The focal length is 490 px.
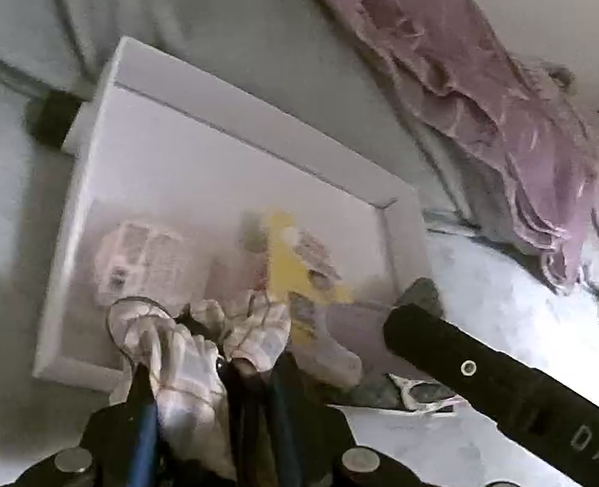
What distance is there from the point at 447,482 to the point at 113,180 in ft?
1.009

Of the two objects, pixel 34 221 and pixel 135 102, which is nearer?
pixel 34 221

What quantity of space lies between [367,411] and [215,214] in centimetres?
14.6

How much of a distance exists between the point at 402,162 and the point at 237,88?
6.23 inches

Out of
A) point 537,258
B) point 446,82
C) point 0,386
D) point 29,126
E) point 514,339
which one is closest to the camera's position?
point 0,386

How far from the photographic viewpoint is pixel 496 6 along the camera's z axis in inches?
44.47

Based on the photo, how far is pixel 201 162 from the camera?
303 mm

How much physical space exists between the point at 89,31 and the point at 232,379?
0.783 ft

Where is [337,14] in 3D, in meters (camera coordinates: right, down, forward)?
(0.031, -0.159, 0.317)

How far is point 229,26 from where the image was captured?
0.281m

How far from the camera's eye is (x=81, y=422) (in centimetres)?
19.0

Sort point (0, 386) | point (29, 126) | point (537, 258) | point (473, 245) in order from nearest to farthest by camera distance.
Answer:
point (0, 386)
point (29, 126)
point (473, 245)
point (537, 258)

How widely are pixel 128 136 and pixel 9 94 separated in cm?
8.6

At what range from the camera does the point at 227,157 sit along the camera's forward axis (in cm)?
32.3

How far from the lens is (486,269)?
54.9cm

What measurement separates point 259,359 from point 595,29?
5.149ft

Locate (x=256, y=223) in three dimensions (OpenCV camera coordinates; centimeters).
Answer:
(-2.8, -1.3, 31.3)

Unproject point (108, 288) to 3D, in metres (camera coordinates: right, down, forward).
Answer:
(-0.084, 0.020, 0.205)

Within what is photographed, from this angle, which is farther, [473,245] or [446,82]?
[473,245]

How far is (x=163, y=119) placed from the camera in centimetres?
29.7

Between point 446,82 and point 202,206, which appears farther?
point 446,82

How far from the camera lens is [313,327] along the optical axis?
25.2 cm

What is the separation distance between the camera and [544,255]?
0.599 m
